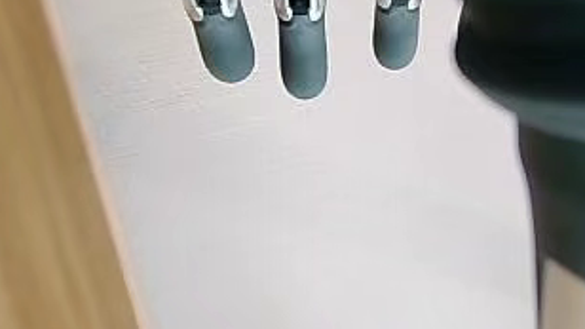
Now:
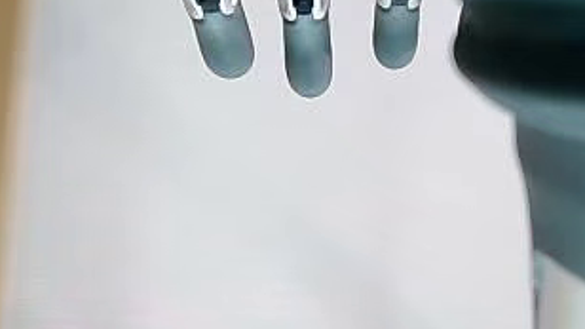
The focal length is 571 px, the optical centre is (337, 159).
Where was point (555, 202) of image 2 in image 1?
on the gripper
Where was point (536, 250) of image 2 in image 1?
on the gripper
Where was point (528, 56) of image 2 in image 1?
on the gripper
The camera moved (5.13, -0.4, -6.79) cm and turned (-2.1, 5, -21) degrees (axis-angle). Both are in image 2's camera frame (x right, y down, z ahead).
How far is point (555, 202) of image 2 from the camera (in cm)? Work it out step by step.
In image 1: it moves with the camera, so can't triangulate
Estimated depth ≈ 6.8 cm
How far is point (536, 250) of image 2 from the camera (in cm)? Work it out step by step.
In image 1: it moves with the camera, so can't triangulate
Estimated depth ≈ 7.8 cm
